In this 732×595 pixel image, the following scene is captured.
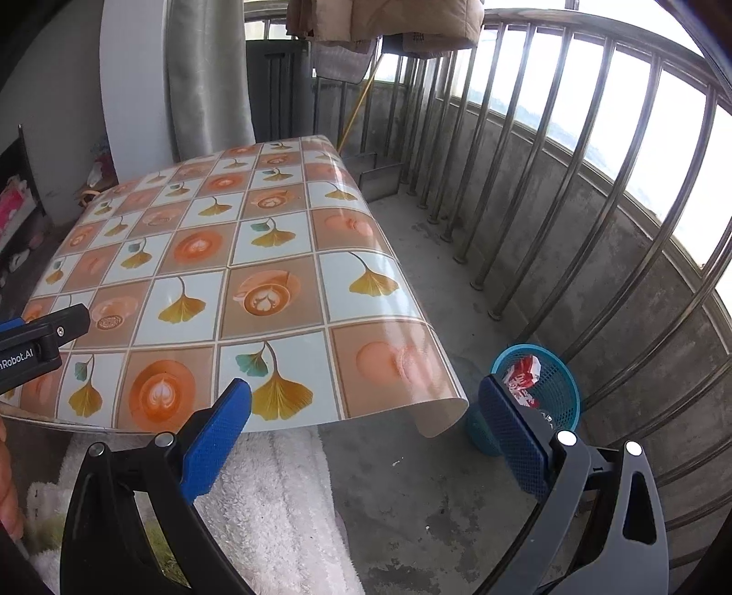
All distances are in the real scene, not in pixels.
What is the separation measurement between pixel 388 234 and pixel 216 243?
95.6cm

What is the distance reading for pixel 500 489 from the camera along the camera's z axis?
0.535 meters

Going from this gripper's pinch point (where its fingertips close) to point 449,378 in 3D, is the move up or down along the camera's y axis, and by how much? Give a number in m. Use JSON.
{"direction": "down", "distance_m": 0.027}

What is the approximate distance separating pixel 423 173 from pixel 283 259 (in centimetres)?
132.3

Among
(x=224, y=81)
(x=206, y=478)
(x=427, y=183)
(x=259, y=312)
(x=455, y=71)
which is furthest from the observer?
(x=427, y=183)

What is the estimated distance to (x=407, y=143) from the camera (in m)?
1.455

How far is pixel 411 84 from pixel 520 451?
5.898ft

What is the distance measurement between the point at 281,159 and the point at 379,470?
28.41 inches

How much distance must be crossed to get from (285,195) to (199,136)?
65.9 cm

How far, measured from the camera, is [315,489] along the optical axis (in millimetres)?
267

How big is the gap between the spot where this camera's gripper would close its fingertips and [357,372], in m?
0.080

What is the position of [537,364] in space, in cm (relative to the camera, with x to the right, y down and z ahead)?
(38.9, 13.9, 53.4)

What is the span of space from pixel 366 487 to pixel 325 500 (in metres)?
0.331

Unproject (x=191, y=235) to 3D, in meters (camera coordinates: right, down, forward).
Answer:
(-0.227, -0.087, 0.313)

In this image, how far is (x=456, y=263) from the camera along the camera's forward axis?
1.104 meters

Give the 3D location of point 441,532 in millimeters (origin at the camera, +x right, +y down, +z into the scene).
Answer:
(180, 534, 469)

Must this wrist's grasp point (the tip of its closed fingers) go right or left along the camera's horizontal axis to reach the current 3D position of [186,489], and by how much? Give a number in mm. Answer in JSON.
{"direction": "left", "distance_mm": 50}

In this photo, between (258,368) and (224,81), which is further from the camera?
(224,81)

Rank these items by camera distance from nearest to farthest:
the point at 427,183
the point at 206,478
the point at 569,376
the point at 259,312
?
1. the point at 206,478
2. the point at 259,312
3. the point at 569,376
4. the point at 427,183

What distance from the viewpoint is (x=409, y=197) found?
1458mm

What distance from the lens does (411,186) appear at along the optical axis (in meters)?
1.483

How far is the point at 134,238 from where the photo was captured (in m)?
0.306

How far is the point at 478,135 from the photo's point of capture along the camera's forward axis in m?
0.891

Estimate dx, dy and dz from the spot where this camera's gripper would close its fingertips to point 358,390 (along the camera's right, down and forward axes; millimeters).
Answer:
(-5, 28, 68)

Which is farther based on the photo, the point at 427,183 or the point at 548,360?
the point at 427,183

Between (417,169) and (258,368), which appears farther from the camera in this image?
(417,169)

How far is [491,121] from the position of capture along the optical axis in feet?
2.753
